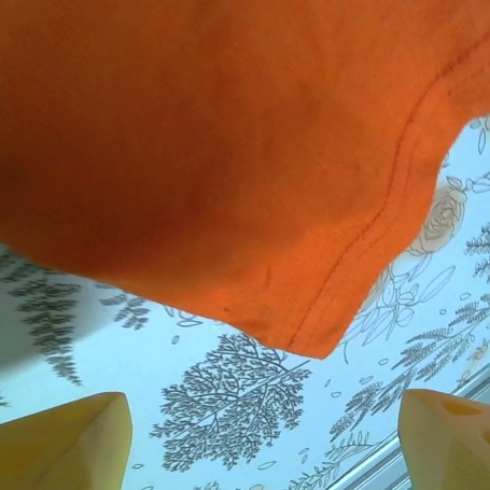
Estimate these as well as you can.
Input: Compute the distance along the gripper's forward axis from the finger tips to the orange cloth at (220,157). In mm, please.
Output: The orange cloth at (220,157) is 31 millimetres ahead.
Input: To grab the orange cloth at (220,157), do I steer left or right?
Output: Left, I think.
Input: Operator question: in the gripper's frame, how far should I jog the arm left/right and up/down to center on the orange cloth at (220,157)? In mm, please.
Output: Move the gripper 11 millimetres left and 49 millimetres up.
